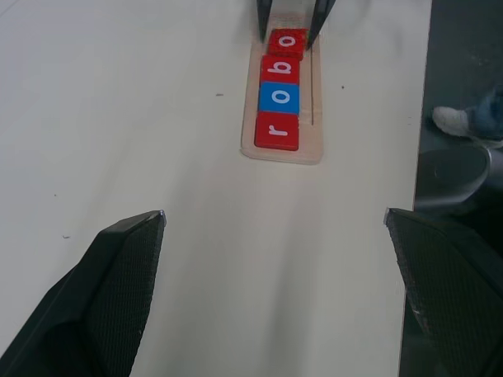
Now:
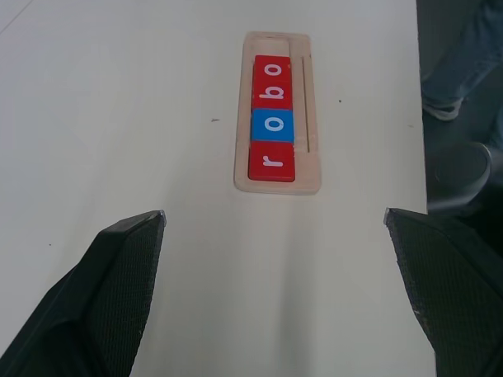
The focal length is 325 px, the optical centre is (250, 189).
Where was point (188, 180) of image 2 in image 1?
[196, 140]
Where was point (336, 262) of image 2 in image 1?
[329, 230]
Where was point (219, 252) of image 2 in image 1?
[220, 209]
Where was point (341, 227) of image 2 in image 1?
[338, 199]
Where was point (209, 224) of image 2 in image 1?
[212, 183]
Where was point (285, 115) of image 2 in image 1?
[292, 89]
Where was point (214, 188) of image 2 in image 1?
[221, 150]
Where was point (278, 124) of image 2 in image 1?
[284, 97]
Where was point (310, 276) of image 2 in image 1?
[303, 240]
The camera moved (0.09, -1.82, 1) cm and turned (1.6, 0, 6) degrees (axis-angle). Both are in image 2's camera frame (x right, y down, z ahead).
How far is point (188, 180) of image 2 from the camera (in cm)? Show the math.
Match in image 1: (196, 140)
Lens distortion: small
Corrected for the turn = (196, 140) rotated by (-1.6, 0, -6) degrees = (192, 155)
Shift in y = 155 - 180 = -25 px
Pixels from centre = 155 - 189 = -34 px
Depth = (focal length * move down - pixels from centre * move ahead) / shift = (325 * (-1.82) - (-34) * 1) / (-25) = (-591.5 - (-34)) / (-25) = -557.5 / (-25) = 22.3 cm
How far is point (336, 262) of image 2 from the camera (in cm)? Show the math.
Match in image 1: (329, 230)
Lens distortion: small
Corrected for the turn = (329, 230) rotated by (-1.6, 0, -6) degrees = (334, 231)
Shift in y = 231 - 262 = -31 px
Pixels from centre = 231 - 189 = 42 px
Depth = (focal length * move down - pixels from centre * move ahead) / shift = (325 * (-1.82) - 42 * 1) / (-31) = (-591.5 - 42) / (-31) = -633.5 / (-31) = 20.4 cm
